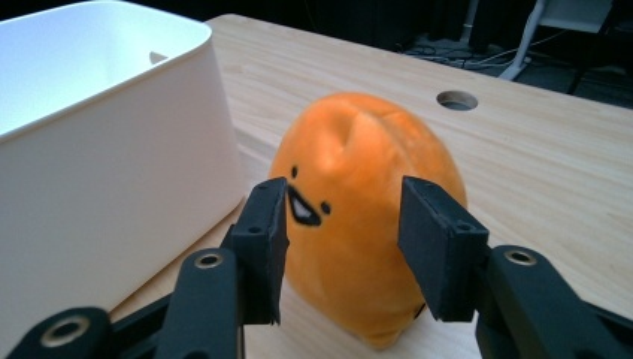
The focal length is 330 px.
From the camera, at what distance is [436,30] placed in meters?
2.032

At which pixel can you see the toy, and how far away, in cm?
[351,150], 14.0 cm

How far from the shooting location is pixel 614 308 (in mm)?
216

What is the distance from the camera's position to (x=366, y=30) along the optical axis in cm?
159.6

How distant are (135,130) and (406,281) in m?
0.163

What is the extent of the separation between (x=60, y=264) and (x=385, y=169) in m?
0.185

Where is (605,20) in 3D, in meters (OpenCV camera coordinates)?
(1.175, -0.645, 1.314)

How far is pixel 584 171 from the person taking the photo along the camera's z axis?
0.309m

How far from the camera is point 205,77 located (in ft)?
0.676

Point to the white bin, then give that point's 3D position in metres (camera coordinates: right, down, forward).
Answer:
(96,150), at (-0.114, -0.015, 0.168)

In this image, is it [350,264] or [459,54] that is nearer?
[350,264]

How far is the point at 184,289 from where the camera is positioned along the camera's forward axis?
0.060 meters

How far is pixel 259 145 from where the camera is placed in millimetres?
363

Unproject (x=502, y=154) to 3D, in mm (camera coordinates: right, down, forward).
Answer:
(192, -25, 332)

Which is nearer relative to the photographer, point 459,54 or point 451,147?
point 451,147

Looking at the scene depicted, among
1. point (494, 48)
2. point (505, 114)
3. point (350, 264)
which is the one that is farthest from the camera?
point (494, 48)

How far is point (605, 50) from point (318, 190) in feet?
7.012

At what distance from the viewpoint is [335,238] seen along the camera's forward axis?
0.468 feet

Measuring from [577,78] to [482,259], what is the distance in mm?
1873
